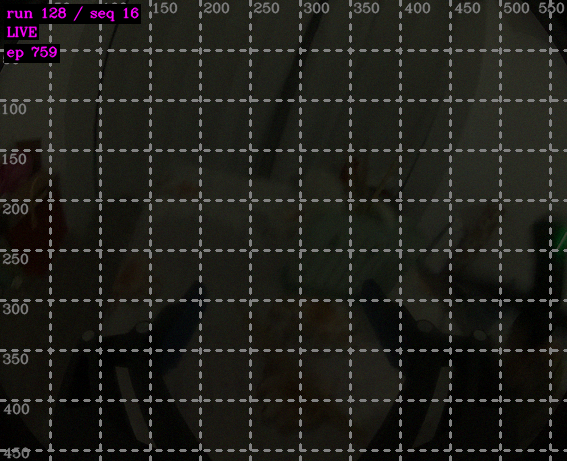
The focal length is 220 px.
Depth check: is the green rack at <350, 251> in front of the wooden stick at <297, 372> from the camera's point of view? no
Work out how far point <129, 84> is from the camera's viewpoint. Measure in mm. 698
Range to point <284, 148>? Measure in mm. 1033
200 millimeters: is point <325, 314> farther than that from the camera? yes
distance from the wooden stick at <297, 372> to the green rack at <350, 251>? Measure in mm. 162
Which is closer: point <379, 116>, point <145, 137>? point <145, 137>
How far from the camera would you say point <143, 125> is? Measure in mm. 854
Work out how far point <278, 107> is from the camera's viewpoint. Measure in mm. 1047
